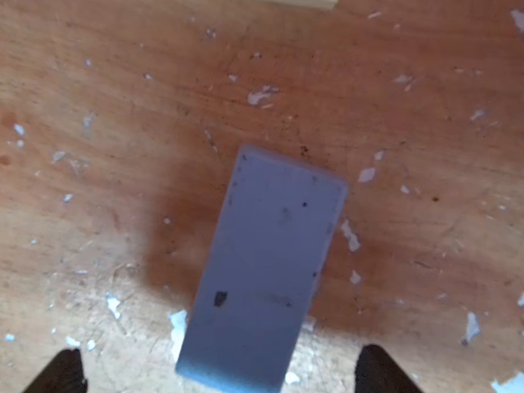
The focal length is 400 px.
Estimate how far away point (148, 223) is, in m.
0.121
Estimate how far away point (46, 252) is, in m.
0.125
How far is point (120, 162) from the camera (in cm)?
12.0
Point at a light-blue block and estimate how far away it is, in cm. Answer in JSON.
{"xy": [284, 200], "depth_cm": 10.1}
